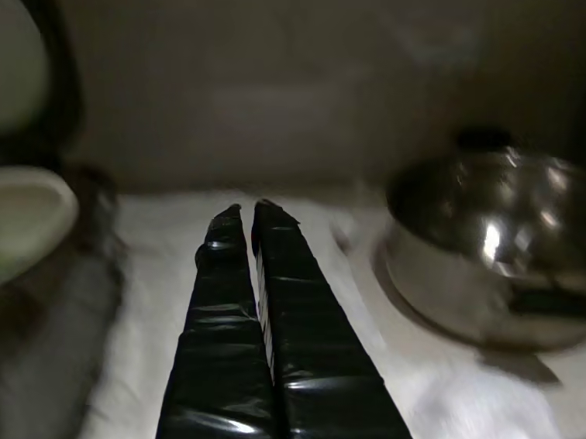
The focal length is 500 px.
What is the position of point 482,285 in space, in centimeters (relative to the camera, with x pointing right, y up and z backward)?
(16.6, -6.0, -47.3)

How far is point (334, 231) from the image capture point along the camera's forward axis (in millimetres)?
679

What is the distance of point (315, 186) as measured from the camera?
767 mm

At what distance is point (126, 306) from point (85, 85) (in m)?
0.35

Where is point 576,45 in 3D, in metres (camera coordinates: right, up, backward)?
(0.347, 0.216, -0.687)

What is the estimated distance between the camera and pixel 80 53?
67.3 cm

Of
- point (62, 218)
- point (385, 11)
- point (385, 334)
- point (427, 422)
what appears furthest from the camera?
point (385, 11)

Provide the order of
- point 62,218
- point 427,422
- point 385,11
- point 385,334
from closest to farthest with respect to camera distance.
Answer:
point 427,422, point 62,218, point 385,334, point 385,11

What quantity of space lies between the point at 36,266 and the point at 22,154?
23.5 cm

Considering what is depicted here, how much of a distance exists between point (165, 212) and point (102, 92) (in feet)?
0.66

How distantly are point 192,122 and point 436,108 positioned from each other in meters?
0.34

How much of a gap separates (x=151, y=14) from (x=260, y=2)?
0.14m

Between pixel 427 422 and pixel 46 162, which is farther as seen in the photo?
pixel 46 162

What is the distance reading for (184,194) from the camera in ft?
2.46

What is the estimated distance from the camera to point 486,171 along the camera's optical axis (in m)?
0.65

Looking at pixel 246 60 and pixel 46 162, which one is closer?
pixel 46 162

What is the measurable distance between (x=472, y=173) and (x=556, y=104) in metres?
0.17

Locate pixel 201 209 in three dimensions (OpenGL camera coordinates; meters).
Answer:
(-0.133, 0.014, -0.716)

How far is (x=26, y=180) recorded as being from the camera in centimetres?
52.5

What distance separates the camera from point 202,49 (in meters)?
0.68

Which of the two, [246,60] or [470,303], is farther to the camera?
[246,60]

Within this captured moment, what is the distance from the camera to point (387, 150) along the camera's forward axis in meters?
0.76

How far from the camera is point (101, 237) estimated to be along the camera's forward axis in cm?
45.9
